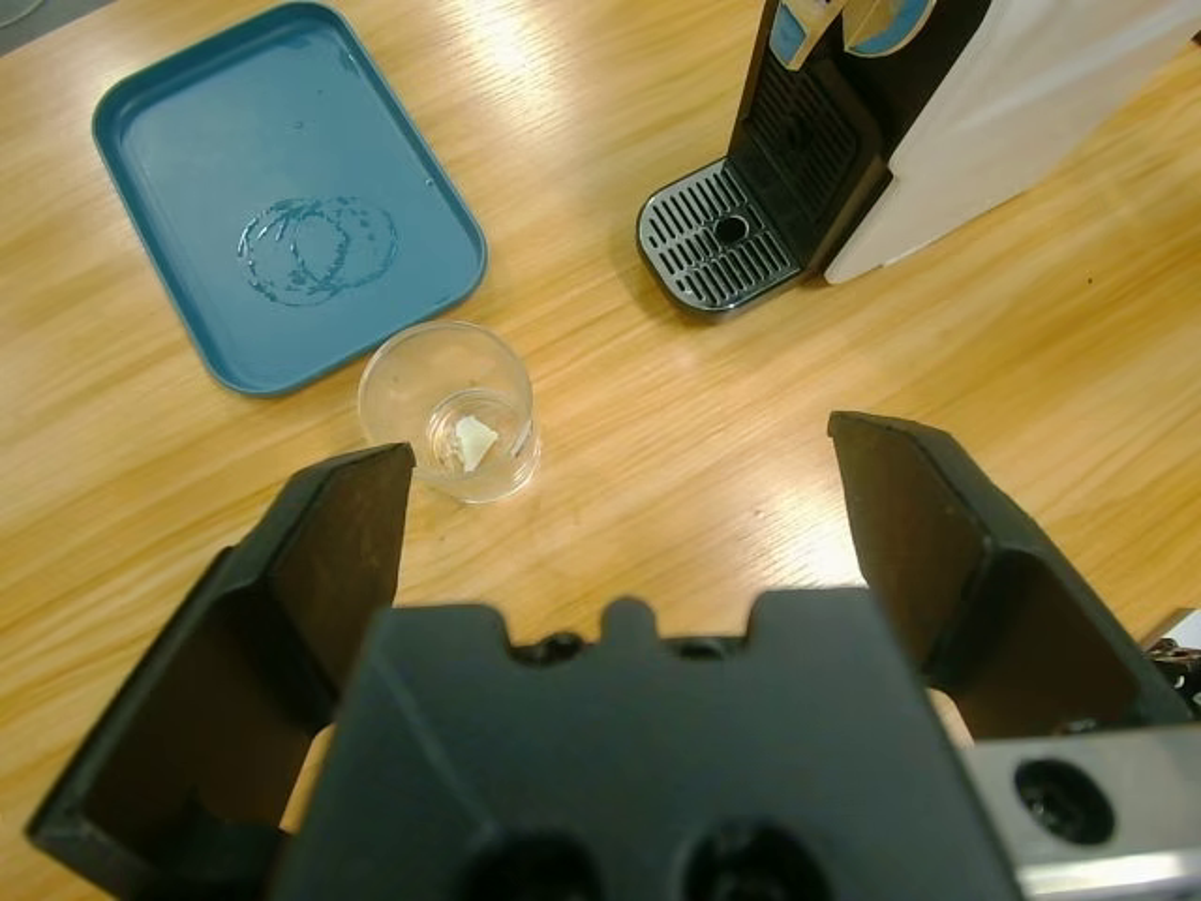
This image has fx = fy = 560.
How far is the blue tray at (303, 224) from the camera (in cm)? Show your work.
Physical size ≈ 17.1 cm
Edges: (154, 262), (414, 127)
Size in pixels = √((414 − 154)² + (262 − 127)²) = 293 px
Distance from the camera = focal length × physical size ÷ size in pixels = 560 × 17.1 ÷ 293 = 32.7 cm
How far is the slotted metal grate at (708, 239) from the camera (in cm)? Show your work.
Physical size ≈ 8.1 cm
Edges: (672, 185), (748, 299)
Size in pixels = √((748 − 672)² + (299 − 185)²) = 137 px
Distance from the camera = focal length × physical size ÷ size in pixels = 560 × 8.1 ÷ 137 = 33.1 cm
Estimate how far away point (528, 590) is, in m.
0.30
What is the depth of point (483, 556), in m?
0.31
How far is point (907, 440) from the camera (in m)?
0.09
